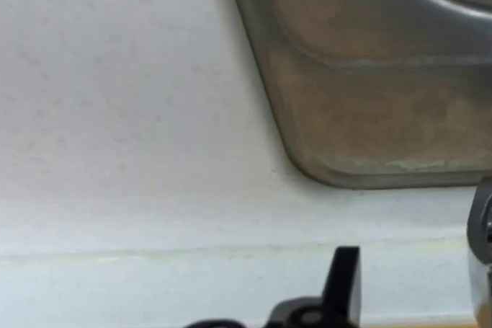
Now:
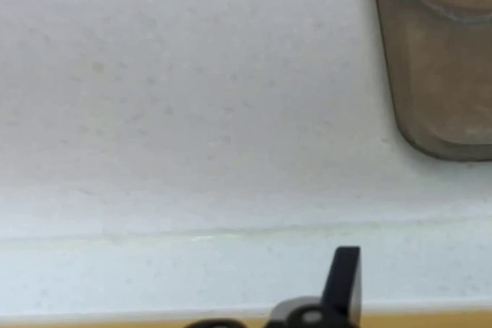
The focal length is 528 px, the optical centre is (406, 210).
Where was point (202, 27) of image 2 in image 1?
[85, 67]
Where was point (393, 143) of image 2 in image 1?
[283, 173]
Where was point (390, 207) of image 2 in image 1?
[290, 231]
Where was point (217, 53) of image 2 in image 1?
[102, 90]
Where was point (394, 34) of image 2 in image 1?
[272, 77]
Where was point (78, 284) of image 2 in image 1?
out of view
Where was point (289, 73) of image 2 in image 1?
[175, 109]
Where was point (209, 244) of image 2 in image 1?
[115, 266]
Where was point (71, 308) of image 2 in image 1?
out of view
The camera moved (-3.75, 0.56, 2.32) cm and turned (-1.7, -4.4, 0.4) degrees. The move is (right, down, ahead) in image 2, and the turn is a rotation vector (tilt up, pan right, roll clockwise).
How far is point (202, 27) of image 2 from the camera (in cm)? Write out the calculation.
Same point in image 1: (85, 67)
Lens distortion: small
Corrected for the turn = (85, 67) rotated by (1.7, 4.4, -0.4) degrees = (135, 59)
Shift in x = 135 - 202 = -67 px
Pixels from centre = 135 - 406 = -271 px
Depth = (focal length * move right - pixels from centre * move ahead) / shift = (528 * (-3.75) - (-271) * 2.32) / (-67) = (-1980 - (-628.72)) / (-67) = -1351.28 / (-67) = 20.2 cm
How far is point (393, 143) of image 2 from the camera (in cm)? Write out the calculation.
Same point in image 1: (283, 173)
Lens distortion: small
Corrected for the turn = (283, 173) rotated by (1.7, 4.4, -0.4) degrees = (325, 159)
Shift in x = 325 - 393 = -68 px
Pixels from centre = 325 - 406 = -81 px
Depth = (focal length * move right - pixels from centre * move ahead) / shift = (528 * (-3.75) - (-81) * 2.32) / (-68) = (-1980 - (-187.92)) / (-68) = -1792.08 / (-68) = 26.4 cm
